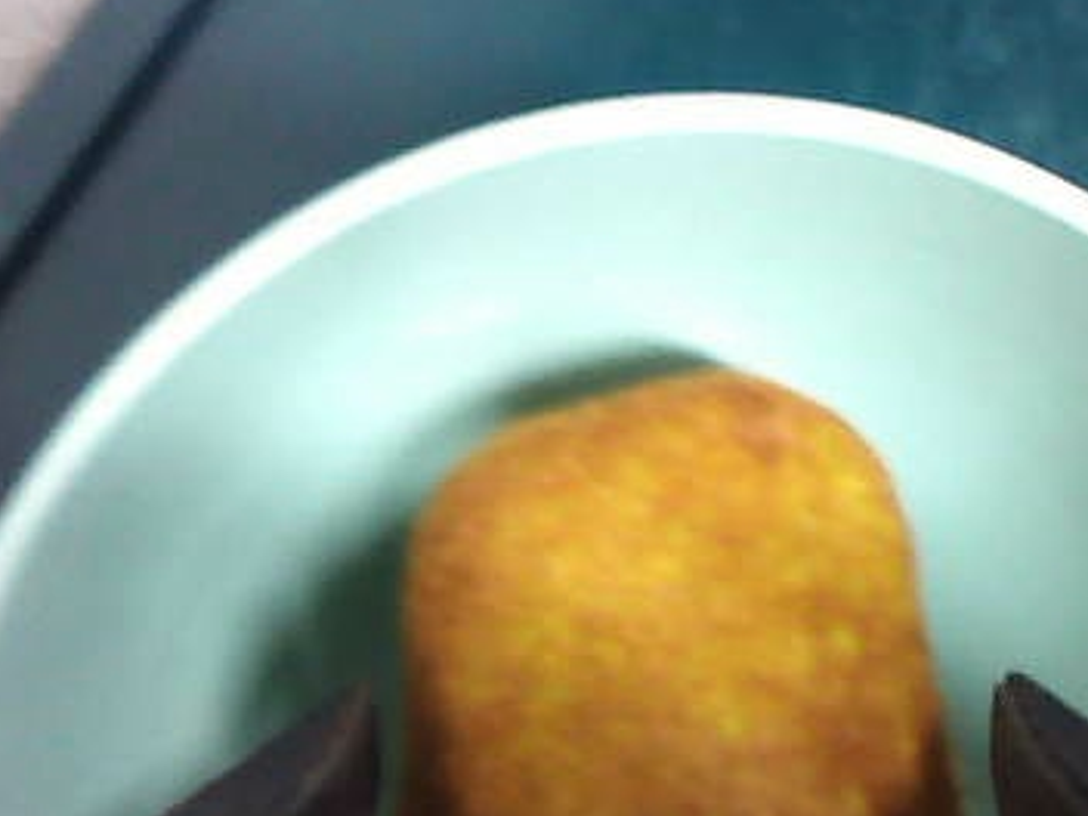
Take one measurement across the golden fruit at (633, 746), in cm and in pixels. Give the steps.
Real span ~ 5.0 cm
Edges: (397, 746), (950, 746)
Apparent span = 950 - 397 = 553 px
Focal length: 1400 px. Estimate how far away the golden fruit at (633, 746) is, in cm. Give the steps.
Depth = focal length * real span / apparent span = 1400 * 5.0 / 553 = 12.7 cm
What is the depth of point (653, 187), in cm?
12.7
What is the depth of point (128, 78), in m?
0.175
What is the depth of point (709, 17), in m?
0.185
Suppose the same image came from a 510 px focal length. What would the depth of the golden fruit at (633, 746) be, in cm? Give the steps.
Depth = focal length * real span / apparent span = 510 * 5.0 / 553 = 4.6 cm
